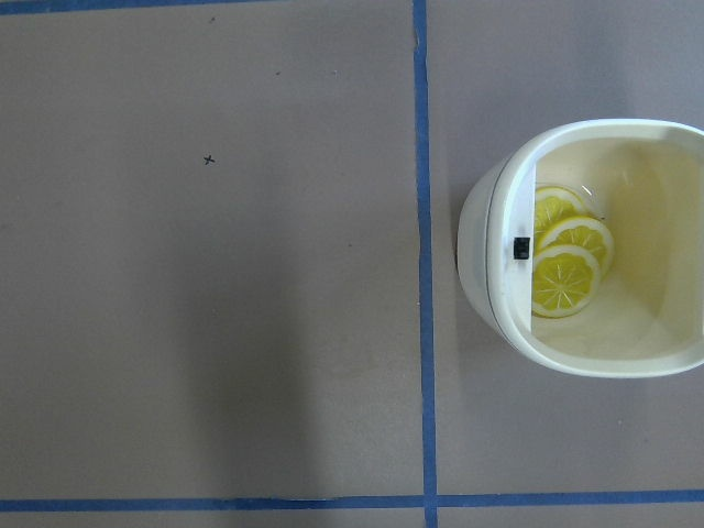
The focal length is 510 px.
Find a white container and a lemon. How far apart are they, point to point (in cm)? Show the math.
White container: at (636, 167), depth ≈ 33.9 cm
Lemon: at (565, 270), depth ≈ 38.3 cm
Difference across the image ≈ 7.5 cm
Depth difference = 38.3 - 33.9 = 4.4 cm
Total distance = √(difference across the image² + depth difference²) = √(7.5² + 4.4²) = 8.7 cm
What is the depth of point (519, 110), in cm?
39.1
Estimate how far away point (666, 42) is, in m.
0.385
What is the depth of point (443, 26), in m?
0.389
